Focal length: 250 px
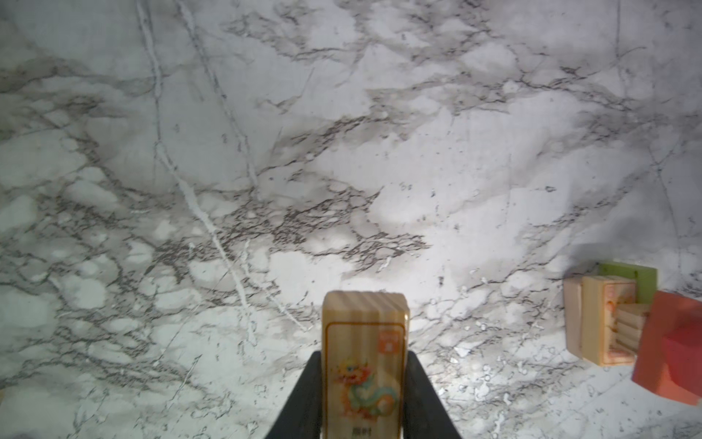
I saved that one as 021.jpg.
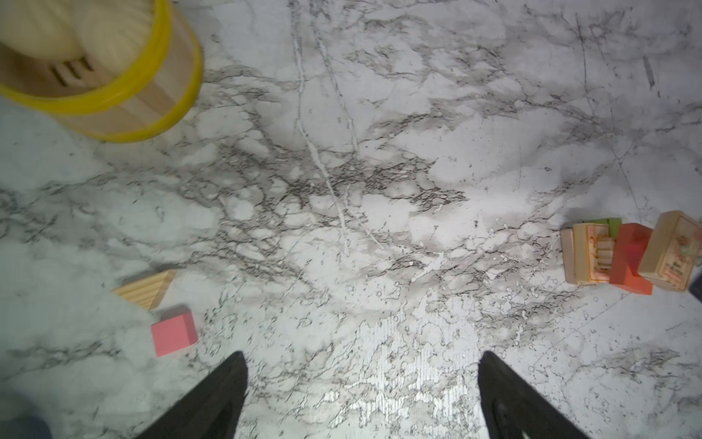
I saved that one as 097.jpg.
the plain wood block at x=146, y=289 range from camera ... 236 mm
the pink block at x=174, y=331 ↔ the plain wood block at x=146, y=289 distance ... 47 mm
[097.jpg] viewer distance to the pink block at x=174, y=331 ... 234 mm
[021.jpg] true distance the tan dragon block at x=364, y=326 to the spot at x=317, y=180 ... 130 mm
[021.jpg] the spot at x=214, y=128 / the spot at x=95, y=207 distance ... 100 mm
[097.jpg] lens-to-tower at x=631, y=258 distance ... 233 mm
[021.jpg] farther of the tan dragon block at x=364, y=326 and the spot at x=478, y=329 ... the spot at x=478, y=329
